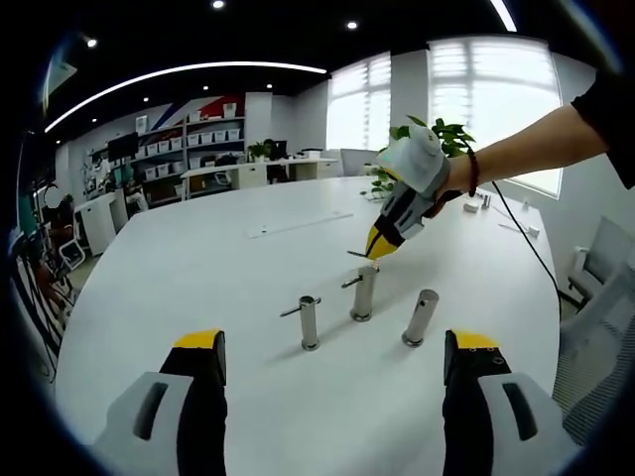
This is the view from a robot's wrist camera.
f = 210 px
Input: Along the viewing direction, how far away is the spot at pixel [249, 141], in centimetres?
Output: Approx. 457 cm
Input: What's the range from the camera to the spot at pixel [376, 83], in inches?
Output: Approx. 108 in
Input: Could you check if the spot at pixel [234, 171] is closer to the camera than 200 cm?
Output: No
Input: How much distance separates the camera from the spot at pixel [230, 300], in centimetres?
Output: Approx. 25 cm
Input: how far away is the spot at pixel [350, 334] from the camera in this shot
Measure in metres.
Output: Approx. 0.21 m
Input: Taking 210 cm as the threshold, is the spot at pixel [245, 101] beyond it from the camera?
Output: Yes
